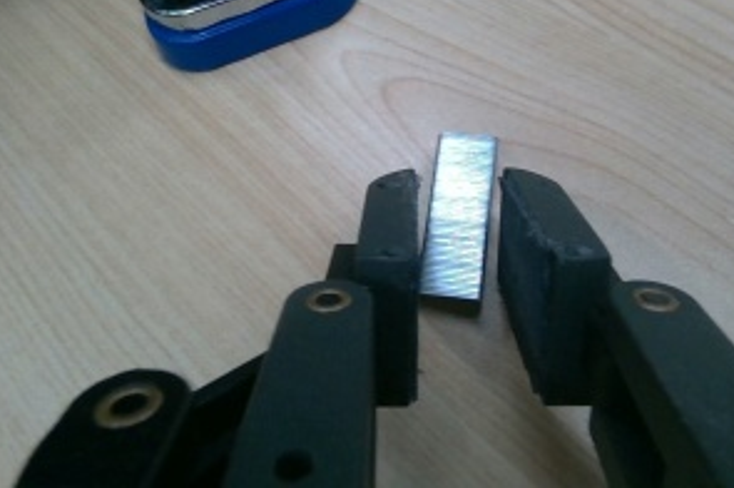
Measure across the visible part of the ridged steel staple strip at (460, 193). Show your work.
Physical size ~ 3.2 cm
Edge pixels: (450, 297), (467, 136)
Size in pixels = sqrt((467 - 450)**2 + (297 - 136)**2) = 162 px
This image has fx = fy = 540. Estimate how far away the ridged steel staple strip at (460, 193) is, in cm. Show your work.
Depth = focal length * physical size / size in pixels = 540 * 3.2 / 162 = 10.7 cm
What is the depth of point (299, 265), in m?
0.117
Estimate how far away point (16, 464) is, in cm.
10.7
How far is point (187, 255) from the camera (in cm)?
12.2
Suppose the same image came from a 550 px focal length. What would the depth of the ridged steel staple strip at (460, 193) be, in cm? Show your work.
Depth = focal length * physical size / size in pixels = 550 * 3.2 / 162 = 10.9 cm
